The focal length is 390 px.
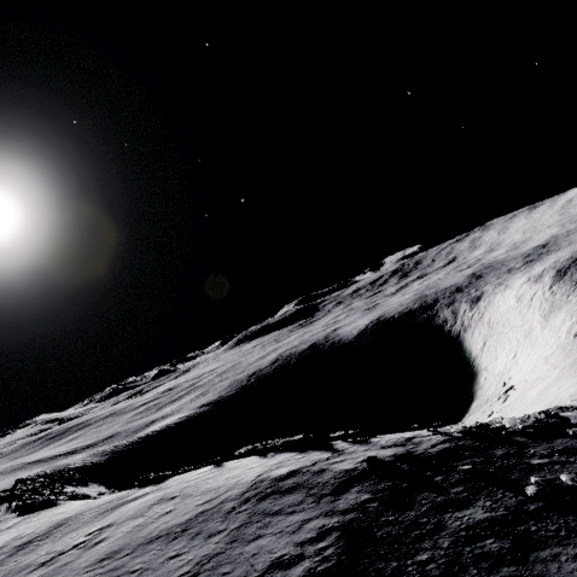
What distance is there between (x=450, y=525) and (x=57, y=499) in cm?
3771

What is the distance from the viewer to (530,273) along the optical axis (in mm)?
76152

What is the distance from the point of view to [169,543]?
1342cm

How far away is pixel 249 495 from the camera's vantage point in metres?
15.2

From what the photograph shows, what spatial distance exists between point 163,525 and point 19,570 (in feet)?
24.6

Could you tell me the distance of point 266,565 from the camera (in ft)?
35.0

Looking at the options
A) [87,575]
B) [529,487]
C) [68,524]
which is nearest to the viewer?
[529,487]

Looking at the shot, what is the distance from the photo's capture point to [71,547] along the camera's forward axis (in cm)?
1641

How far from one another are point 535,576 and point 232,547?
8.29m

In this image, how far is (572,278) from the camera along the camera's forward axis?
62.3 metres

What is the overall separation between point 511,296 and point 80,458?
83427 mm

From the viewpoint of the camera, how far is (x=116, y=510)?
1923cm

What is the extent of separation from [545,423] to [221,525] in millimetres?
14947

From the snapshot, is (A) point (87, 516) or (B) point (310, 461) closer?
(B) point (310, 461)

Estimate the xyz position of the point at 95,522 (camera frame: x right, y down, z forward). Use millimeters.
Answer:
(-9726, 11820, 18625)

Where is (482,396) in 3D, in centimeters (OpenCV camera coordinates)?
(3096, 1759, 6220)

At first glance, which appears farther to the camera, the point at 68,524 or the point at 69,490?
the point at 69,490

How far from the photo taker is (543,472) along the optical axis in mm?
13060

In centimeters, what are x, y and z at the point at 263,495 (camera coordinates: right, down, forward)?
(-100, 820, 1481)

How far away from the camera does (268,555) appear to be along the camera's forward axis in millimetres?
11088

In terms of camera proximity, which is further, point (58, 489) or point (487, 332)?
point (487, 332)

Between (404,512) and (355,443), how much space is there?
7.07m

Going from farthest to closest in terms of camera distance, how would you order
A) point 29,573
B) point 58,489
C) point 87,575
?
point 58,489 → point 29,573 → point 87,575
